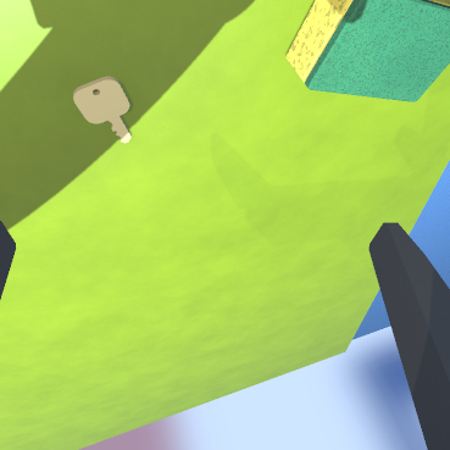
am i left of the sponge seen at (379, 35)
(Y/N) Y
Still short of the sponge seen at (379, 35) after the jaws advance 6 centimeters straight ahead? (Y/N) Y
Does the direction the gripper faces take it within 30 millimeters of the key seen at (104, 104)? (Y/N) N
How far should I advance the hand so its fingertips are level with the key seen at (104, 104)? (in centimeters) 11.6 centimeters in the pointing direction.
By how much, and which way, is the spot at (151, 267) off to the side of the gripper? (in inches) 1.8 inches left, approximately.
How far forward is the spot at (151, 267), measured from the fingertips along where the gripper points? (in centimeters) 12.5 centimeters more.
